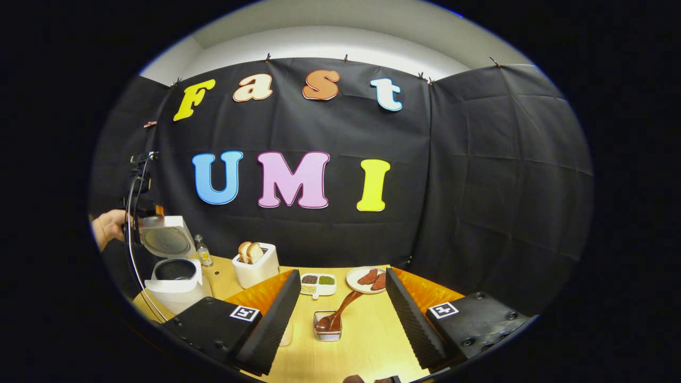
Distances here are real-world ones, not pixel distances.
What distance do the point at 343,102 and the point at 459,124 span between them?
71.2 cm

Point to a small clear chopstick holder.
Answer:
(328, 325)

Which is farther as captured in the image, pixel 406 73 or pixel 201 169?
pixel 406 73

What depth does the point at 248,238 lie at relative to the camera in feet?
2.671

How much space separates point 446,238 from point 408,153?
1.967 ft

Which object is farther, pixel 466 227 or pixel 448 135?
pixel 448 135

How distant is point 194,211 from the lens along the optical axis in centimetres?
72.1

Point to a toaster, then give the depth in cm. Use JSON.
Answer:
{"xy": [257, 265], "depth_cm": 52.9}

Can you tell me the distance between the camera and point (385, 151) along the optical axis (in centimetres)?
90.0

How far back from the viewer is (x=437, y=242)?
0.869 metres

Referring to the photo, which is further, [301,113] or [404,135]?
[404,135]

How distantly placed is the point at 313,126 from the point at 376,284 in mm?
891

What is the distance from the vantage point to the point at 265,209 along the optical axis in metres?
0.816

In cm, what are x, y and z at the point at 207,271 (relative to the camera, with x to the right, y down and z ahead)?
(-68.4, 44.2, 58.9)

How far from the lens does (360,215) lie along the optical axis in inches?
35.93

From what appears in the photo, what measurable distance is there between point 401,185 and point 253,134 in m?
0.871

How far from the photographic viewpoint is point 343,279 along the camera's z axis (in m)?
0.688

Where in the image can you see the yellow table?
(367, 346)

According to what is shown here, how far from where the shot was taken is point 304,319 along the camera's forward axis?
418mm

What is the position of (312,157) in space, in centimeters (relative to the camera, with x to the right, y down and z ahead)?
(-14.4, -21.3, 83.0)

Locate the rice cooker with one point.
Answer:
[176,282]
